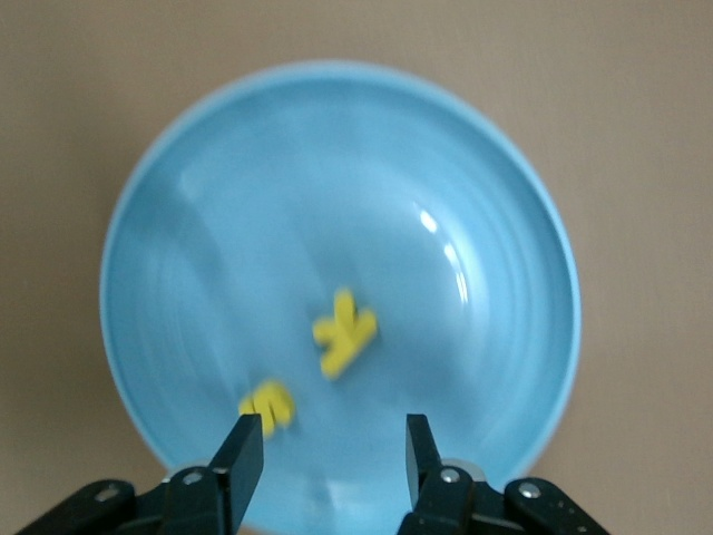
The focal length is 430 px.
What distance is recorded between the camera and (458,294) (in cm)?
18.6

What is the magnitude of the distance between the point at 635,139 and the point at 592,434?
128 millimetres

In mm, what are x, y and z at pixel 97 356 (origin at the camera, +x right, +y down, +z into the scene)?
(-134, 43, 219)

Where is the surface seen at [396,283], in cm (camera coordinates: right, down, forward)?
(1.6, 0.5, 18.9)

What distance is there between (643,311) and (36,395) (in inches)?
11.84

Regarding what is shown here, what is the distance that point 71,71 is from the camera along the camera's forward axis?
201mm

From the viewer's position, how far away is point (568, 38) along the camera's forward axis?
172mm

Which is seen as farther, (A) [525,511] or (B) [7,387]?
(B) [7,387]

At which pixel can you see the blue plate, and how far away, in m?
(222, 223), 0.193 m

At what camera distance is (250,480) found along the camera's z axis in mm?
143

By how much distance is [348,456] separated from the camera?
20.2 cm

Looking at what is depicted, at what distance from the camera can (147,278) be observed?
0.192 m

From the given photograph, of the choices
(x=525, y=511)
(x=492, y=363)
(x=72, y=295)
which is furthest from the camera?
(x=72, y=295)

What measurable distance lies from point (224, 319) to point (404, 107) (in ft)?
0.401

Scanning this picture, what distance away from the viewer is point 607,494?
19.5cm

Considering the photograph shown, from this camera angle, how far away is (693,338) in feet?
0.594

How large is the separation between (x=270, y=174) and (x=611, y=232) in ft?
0.481
